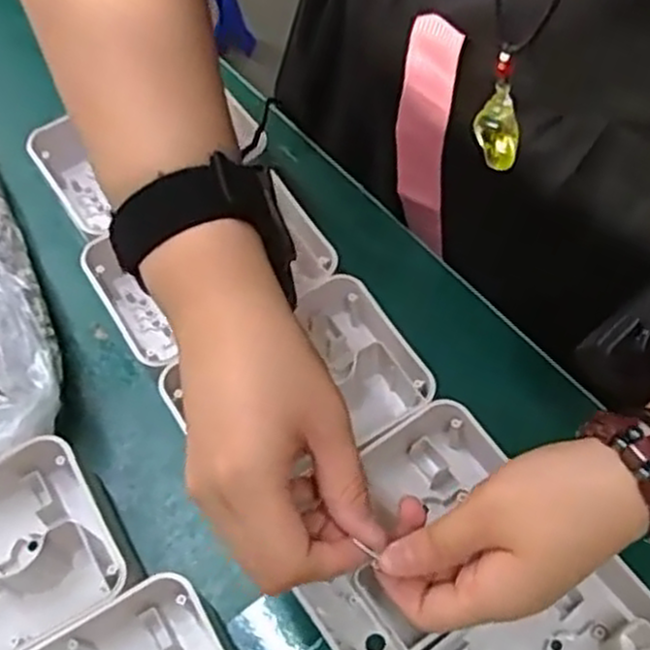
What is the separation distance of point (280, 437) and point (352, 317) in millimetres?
203

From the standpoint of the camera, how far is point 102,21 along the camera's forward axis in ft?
1.00

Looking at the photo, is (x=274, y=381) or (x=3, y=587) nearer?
(x=274, y=381)

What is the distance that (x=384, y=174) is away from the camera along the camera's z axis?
18.69 inches

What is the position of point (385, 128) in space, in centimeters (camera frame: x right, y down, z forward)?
(3.7, -10.8, 44.5)

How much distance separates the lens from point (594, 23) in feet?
0.74

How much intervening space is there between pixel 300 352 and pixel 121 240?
8.8cm

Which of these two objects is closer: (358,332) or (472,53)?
(472,53)

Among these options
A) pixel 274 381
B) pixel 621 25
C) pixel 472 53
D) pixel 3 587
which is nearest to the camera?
pixel 621 25

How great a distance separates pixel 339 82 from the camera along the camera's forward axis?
48.2cm

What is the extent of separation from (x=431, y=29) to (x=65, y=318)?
0.27 metres

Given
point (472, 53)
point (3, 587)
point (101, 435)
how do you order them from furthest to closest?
point (101, 435), point (3, 587), point (472, 53)

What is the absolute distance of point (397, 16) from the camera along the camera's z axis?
15.25 inches

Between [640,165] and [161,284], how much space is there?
0.730 feet

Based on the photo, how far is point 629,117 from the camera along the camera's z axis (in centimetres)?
26.2

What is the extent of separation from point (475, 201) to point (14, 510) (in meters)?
0.30

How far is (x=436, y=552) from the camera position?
27.4 centimetres

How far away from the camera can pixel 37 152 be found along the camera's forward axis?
0.51m

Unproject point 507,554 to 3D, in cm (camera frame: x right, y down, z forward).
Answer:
(6.6, 8.2, 25.6)

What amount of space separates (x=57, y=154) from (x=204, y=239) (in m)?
0.27

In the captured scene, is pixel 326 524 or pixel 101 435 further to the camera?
pixel 101 435

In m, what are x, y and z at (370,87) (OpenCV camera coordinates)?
(0.028, -0.128, 0.441)

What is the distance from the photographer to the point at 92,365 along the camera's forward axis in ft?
1.54
